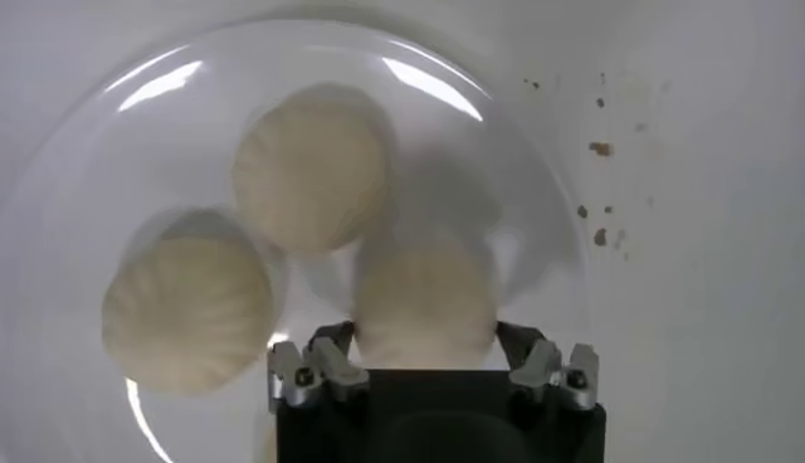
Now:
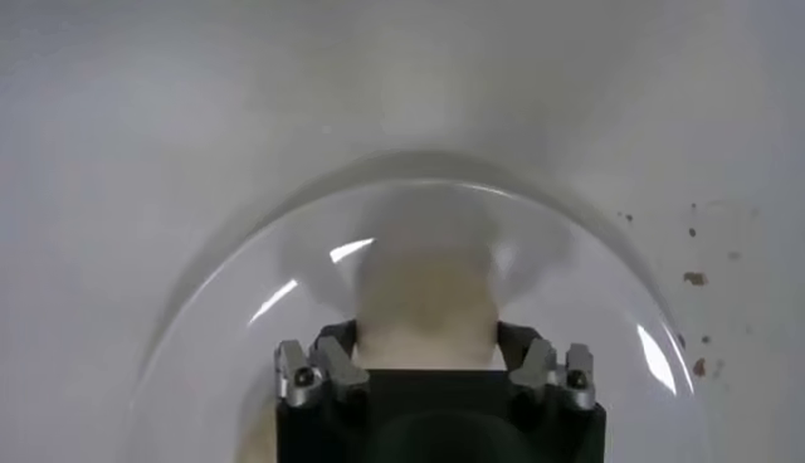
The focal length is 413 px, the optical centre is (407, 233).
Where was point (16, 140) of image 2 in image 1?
out of view
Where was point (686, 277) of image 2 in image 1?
[591, 147]
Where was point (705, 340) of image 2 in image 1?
[607, 210]
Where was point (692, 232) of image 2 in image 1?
[600, 102]
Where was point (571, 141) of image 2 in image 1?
[478, 3]
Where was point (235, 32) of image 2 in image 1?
out of view
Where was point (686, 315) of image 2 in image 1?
[590, 185]
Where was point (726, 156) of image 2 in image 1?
[639, 26]
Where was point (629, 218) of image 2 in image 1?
[535, 85]
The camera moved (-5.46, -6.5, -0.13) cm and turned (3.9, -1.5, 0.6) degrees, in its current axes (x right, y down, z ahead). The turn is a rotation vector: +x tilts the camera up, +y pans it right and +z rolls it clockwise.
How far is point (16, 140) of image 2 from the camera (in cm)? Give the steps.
In image 1: out of view, so can't triangulate
Estimated depth ≈ 23.6 cm
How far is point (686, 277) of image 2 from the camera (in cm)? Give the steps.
In image 1: (591, 147)
Lens distortion: small
Corrected for the turn = (591, 147) rotated by (-3.9, 1.5, -0.6) degrees = (601, 173)
Shift in y = 173 - 277 = -104 px
Pixels from centre = 173 - 233 = -60 px
Depth = (focal length · move down - pixels from centre · move ahead) / shift = (413 · (-6.5) - (-60) · (-0.13)) / (-104) = (-2684.5 - 7.8) / (-104) = -2692.3 / (-104) = 25.9 cm
